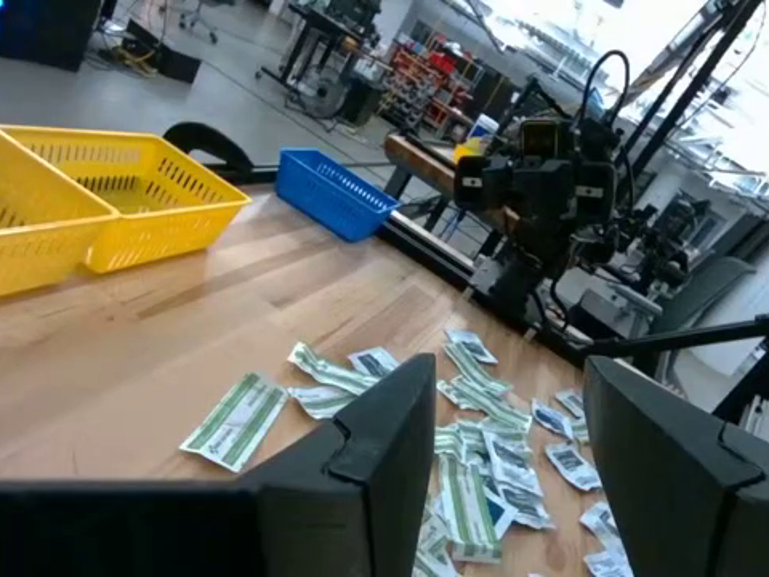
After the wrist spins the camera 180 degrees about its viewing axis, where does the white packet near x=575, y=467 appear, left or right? left
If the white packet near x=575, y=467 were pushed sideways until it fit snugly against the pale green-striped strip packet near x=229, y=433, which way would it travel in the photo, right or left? left
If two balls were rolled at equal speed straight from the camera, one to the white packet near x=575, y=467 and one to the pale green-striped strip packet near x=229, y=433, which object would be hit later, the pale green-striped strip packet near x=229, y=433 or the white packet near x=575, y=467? the white packet
